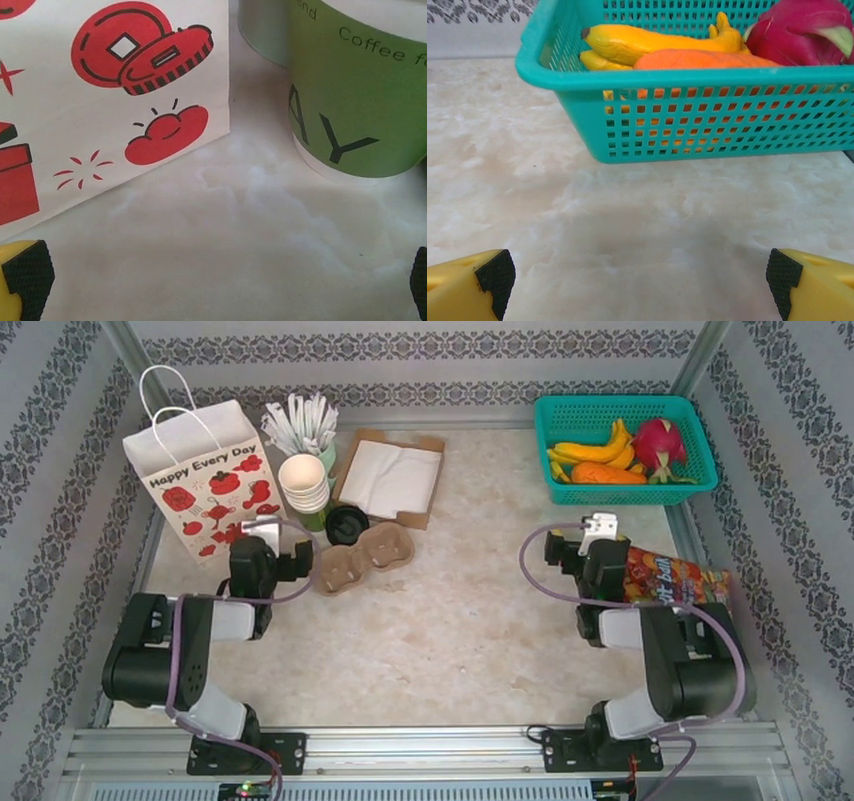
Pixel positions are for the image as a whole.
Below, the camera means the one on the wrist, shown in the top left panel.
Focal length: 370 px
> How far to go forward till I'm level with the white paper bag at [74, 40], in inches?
Around 1.6 in
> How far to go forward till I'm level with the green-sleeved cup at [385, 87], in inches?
Around 1.4 in
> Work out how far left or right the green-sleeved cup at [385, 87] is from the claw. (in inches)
Right: 1.8 in
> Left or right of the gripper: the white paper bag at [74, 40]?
Left
